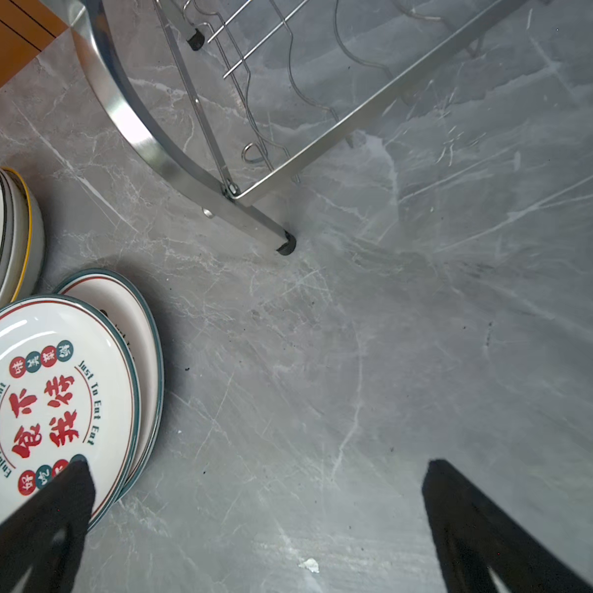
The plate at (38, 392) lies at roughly 0.310 m from the camera.
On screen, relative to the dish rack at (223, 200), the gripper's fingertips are lower.
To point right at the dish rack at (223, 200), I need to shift 0.024 m left and 0.048 m up.
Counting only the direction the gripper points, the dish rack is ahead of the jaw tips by 0.118 m.
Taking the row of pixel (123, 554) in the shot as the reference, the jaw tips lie above it.
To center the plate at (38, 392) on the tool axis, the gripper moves 0.212 m left and 0.130 m down.
